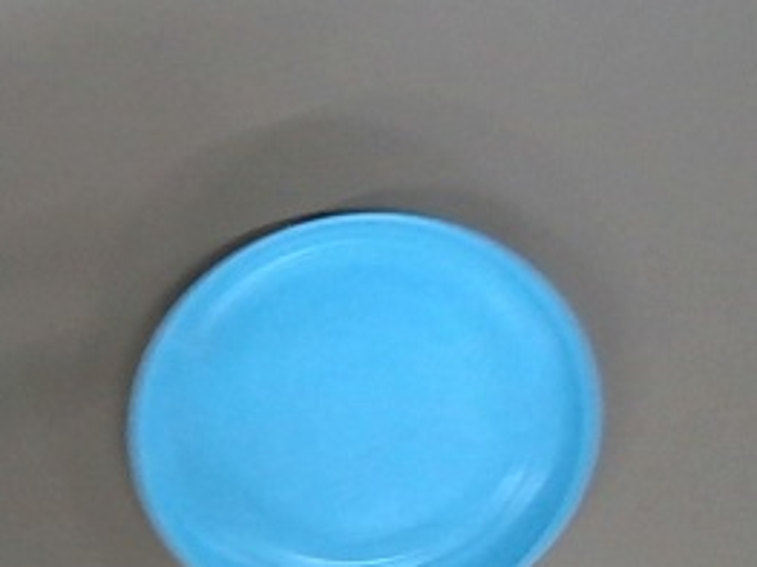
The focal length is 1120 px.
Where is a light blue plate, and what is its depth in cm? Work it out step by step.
Location: (366, 407)
Opposite edges: (130, 421), (600, 421)
Size in the image = 600 - 130 = 470 px
Real size ≈ 19.9 cm
Distance from the camera = focal length × real size / size in the image = 1120 × 19.9 / 470 = 47.4 cm
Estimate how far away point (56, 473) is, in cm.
50.5
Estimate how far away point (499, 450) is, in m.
0.499
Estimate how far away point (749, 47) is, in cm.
44.9
